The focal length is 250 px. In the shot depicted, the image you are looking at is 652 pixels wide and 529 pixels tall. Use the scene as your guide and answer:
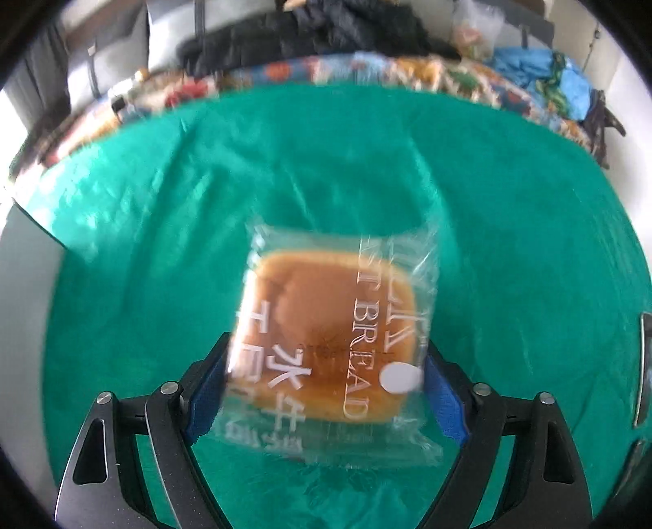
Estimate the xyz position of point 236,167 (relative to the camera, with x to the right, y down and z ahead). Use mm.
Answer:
(-67, -81, 179)

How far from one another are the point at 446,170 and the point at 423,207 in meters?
0.051

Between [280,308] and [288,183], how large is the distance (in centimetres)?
10.8

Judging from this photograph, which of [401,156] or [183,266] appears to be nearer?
[183,266]

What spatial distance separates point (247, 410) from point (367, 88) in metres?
0.316

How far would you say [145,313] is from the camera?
0.436 ft

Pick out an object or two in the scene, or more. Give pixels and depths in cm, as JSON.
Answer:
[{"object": "wrapped bread", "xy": [326, 338], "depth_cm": 8.8}, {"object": "green cloth", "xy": [509, 244], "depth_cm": 14.3}]

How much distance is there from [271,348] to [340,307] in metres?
0.030

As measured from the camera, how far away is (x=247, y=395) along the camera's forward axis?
0.084 metres

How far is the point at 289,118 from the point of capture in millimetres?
206

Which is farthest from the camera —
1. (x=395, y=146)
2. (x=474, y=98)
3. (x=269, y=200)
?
(x=474, y=98)

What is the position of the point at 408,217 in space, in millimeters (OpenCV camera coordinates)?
(56, -34, 153)

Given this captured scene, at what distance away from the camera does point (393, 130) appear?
195 mm

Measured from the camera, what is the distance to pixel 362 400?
0.271ft

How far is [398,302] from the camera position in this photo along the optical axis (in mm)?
93

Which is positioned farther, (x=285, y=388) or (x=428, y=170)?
(x=428, y=170)

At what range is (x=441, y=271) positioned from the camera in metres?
0.137

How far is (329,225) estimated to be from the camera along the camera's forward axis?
153mm
